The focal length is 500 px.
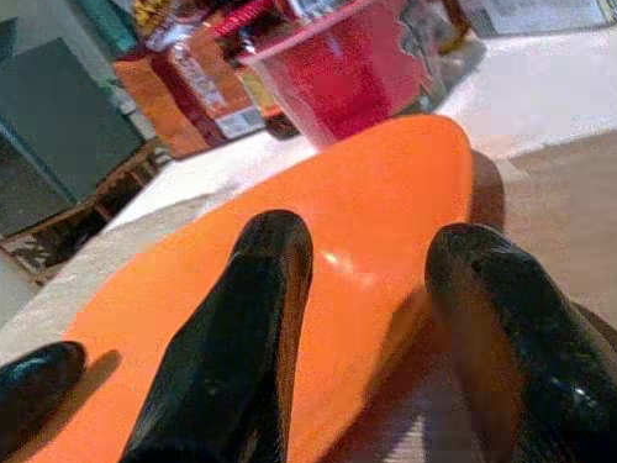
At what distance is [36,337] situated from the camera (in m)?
0.35

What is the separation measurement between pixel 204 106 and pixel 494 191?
0.36m

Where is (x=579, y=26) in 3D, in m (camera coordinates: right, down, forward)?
(0.164, -0.124, 0.285)

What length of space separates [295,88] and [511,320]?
0.26 metres

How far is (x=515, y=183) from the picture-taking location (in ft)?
0.64

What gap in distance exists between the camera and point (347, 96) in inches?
11.49

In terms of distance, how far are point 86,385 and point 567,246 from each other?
211 mm

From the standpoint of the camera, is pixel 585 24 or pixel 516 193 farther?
pixel 585 24

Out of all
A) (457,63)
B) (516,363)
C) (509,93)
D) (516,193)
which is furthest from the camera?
(457,63)

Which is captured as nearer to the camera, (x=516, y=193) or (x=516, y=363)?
(x=516, y=363)

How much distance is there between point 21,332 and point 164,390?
372 millimetres

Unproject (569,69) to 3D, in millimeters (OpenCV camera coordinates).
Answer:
(142, -88, 258)

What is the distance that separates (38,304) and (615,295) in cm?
41.1

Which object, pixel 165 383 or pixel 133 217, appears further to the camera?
pixel 133 217

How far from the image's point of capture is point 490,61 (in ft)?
1.09

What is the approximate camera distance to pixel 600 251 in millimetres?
144

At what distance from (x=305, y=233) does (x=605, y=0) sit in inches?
10.45

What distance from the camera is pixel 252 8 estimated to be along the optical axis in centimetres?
37.6

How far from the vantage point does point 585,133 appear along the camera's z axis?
0.20 m

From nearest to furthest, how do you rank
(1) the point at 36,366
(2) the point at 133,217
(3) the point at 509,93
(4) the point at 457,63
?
(1) the point at 36,366
(3) the point at 509,93
(4) the point at 457,63
(2) the point at 133,217

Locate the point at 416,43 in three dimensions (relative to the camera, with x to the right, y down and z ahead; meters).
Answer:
(0.064, -0.112, 0.286)

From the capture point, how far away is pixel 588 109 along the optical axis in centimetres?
21.4

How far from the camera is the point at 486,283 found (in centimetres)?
7.3
